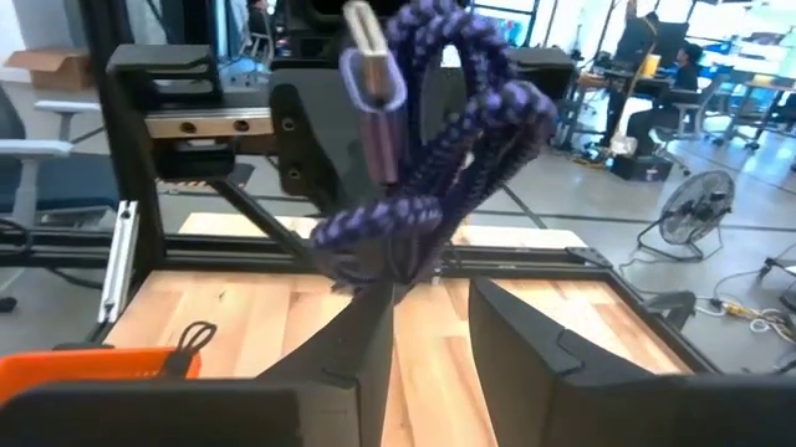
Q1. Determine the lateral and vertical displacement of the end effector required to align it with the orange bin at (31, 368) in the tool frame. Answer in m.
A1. Left: 0.315 m, down: 0.174 m

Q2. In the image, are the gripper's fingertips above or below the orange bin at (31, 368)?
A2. Above

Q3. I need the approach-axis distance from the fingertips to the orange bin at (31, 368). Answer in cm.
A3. 17.6 cm

